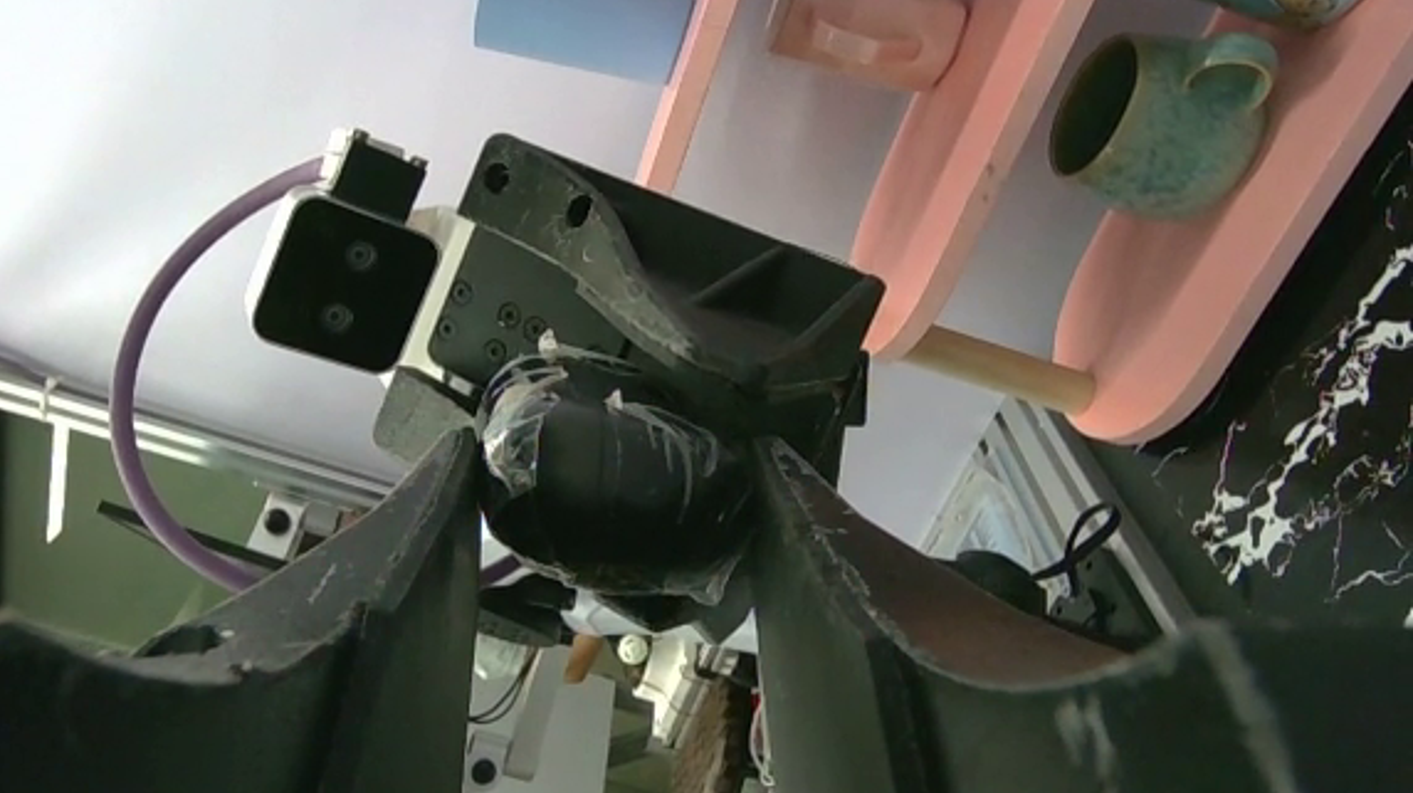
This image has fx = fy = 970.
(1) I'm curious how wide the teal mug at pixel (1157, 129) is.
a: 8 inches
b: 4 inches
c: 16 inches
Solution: b
